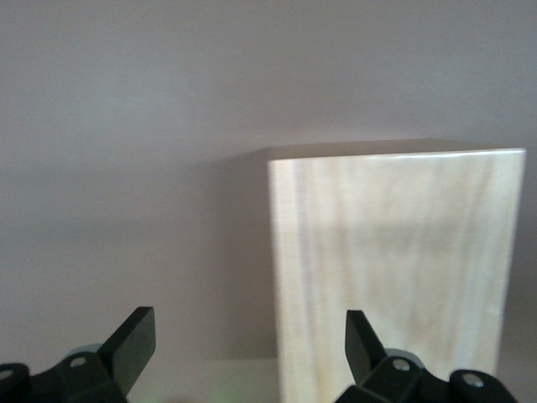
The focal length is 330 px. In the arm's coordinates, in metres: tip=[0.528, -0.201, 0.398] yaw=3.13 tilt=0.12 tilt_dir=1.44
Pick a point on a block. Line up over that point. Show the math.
Block: pixel (394, 230)
Going straight down, the gripper lands at: (268, 194)
Error right in the image ≈ 0.140 m
Error up in the image ≈ -0.004 m
Image right, in the arm's axes = (cos(yaw), sin(yaw)) = (cos(3.13), sin(3.13)) = (-1.000, 0.012)
Image up, in the arm's axes = (-sin(yaw), cos(yaw)) = (-0.012, -1.000)
Move = error right * image right + error up * image up = 0.140 * (-1.000, 0.012) + (-0.004) * (-0.012, -1.000) = (-0.140, 0.006) m
Goal = tip + move = (0.528, -0.201) + (-0.140, 0.006) = (0.388, -0.195) m
Length of the move = sqrt((-0.140)^2 + 0.006^2) = 0.140 m
Lined up to begin with (within 0.02 m)? 0.140 >= 0.02, so no
